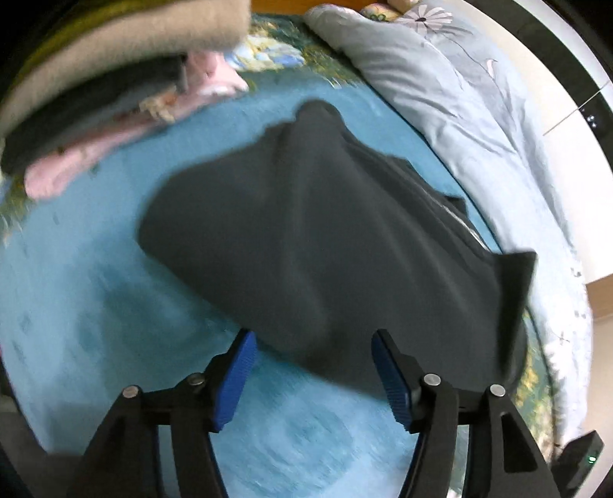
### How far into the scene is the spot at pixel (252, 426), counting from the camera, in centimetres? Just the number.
13.5

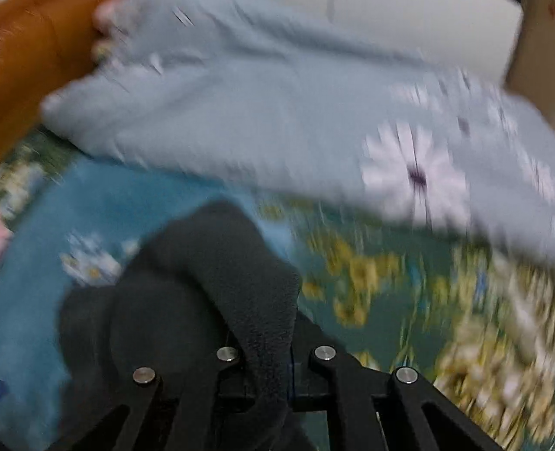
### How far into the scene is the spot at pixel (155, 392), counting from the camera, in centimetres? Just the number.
5.9

